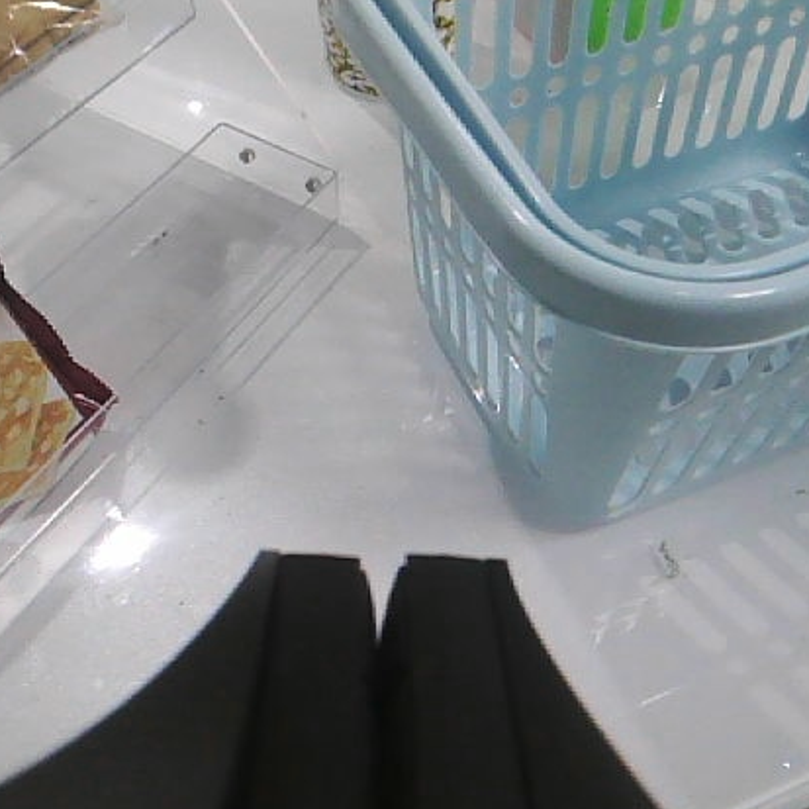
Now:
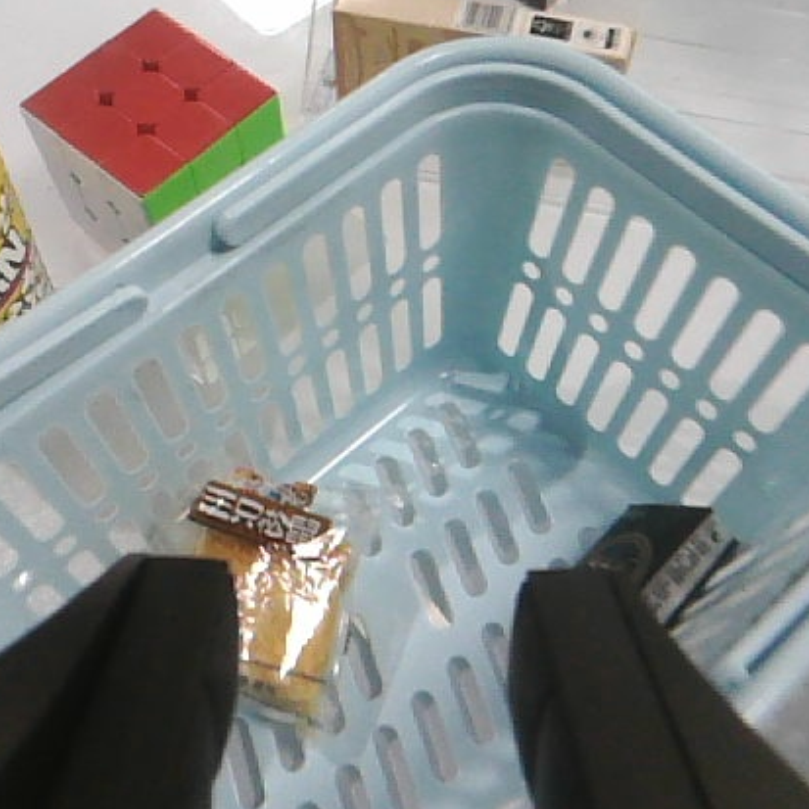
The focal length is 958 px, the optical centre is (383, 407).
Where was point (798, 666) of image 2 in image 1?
out of view
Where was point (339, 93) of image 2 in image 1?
out of view
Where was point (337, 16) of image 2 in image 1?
out of view
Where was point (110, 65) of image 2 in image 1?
out of view
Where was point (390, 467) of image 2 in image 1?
[728, 209]
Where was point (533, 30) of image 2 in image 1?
out of view
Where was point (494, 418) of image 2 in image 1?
out of view
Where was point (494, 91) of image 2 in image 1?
out of view
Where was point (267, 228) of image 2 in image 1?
out of view
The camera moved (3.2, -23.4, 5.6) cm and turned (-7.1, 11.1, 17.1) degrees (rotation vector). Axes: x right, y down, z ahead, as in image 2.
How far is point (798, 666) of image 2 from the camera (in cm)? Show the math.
In image 1: out of view, so can't triangulate
Depth ≈ 24.4 cm
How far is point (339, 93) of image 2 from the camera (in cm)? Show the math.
In image 1: out of view, so can't triangulate
Depth ≈ 54.7 cm
